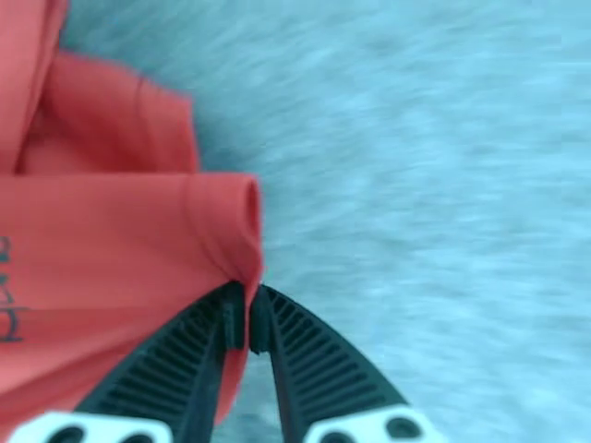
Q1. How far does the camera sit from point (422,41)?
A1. 155 millimeters.

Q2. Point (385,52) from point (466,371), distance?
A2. 122 millimeters.

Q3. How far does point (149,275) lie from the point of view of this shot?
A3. 139 millimeters.

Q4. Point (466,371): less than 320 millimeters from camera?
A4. Yes.

